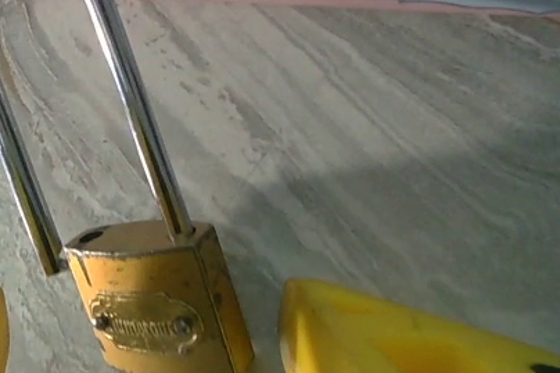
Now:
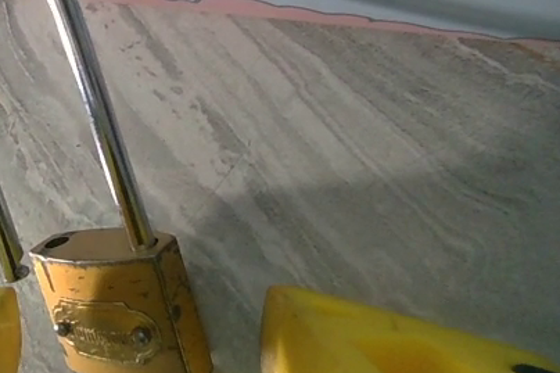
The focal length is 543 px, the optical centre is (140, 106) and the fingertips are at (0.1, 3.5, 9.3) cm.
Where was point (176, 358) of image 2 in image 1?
[219, 346]
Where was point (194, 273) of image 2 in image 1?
[230, 262]
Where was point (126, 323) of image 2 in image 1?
[167, 313]
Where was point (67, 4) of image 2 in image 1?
out of view
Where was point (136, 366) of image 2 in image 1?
[178, 357]
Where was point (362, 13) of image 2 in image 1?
out of view
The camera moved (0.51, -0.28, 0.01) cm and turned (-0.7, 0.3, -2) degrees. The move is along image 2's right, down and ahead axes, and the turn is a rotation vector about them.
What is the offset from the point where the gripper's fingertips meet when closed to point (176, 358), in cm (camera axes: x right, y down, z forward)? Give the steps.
Same point in image 1: (219, 346)
Lens distortion: small
Without the rotation = (219, 346) rotated by (0.7, -0.3, 2) degrees = (207, 340)
Shift in x = 207 − 176 = 31 px
Pixels from centre = 207 − 140 = 67 px
Depth = (focal length × move right − pixels from centre × move ahead) ÷ shift = (543 × 0.51 − 67 × 0.01) ÷ 31 = (276.93 − 0.67) ÷ 31 = 276.26 ÷ 31 = 8.9 cm
Right of the camera = (x − centre x) × depth ÷ focal length = (176 − 140) × 8.9 ÷ 543 = 0.6 cm
Down from the camera = (y − centre y) × depth ÷ focal length = (358 − 106) × 8.9 ÷ 543 = 4.1 cm
From the fingertips = (right, down, depth) − fingertips = (0.6, 4.1, 8.9) − (0.1, 3.5, 9.3) = (0.5, 0.6, -0.4) cm
If I closed now, would that point be between the fingertips? yes
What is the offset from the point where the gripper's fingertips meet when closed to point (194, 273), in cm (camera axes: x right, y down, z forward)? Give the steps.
Same point in image 1: (230, 262)
Lens distortion: small
Without the rotation = (230, 262) rotated by (0.7, -0.3, 2) degrees = (221, 258)
Shift in x = 221 − 194 = 27 px
Pixels from centre = 221 − 140 = 81 px
Depth = (focal length × move right − pixels from centre × move ahead) ÷ shift = (543 × 0.51 − 81 × 0.01) ÷ 27 = (276.93 − 0.81) ÷ 27 = 276.12 ÷ 27 = 10.2 cm
Right of the camera = (x − centre x) × depth ÷ focal length = (194 − 140) × 10.2 ÷ 543 = 1.0 cm
Down from the camera = (y − centre y) × depth ÷ focal length = (273 − 106) × 10.2 ÷ 543 = 3.1 cm
From the fingertips = (right, down, depth) − fingertips = (1.0, 3.1, 10.2) − (0.1, 3.5, 9.3) = (0.9, -0.4, 0.9) cm
If I closed now, would that point be between the fingertips? maybe
